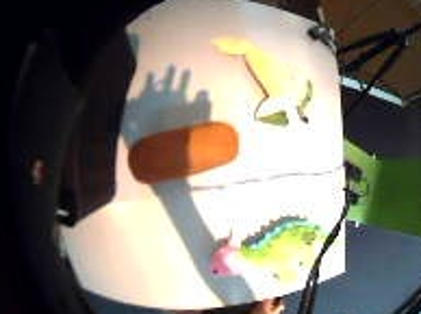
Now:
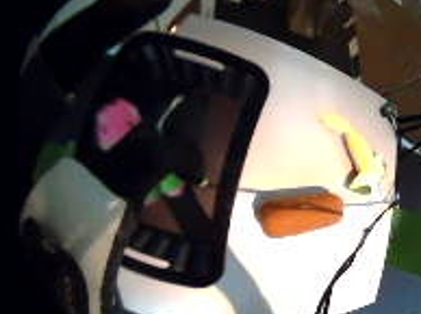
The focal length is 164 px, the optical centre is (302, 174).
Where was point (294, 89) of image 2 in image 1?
[183, 30]
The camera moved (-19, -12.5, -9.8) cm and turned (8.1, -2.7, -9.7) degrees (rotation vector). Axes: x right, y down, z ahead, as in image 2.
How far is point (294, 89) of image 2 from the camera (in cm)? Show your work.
Match in image 1: (183, 30)
Lens distortion: too large to triangulate
Depth ≈ 40.3 cm
